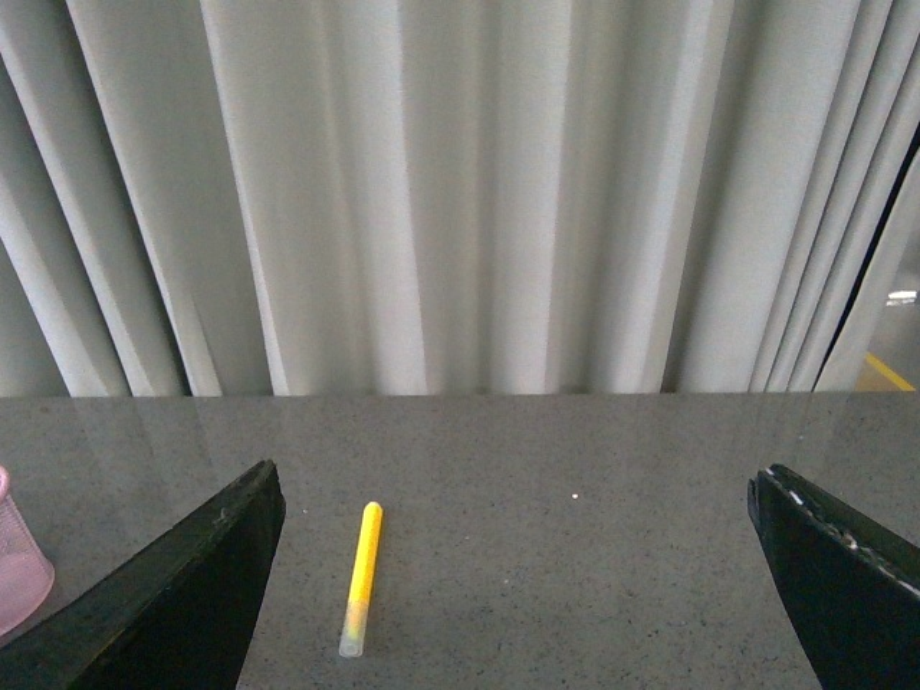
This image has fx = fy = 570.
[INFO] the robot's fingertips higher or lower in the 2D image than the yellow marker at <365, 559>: higher
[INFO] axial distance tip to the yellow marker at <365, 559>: 23cm
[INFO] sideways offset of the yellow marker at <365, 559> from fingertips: 8cm to the left
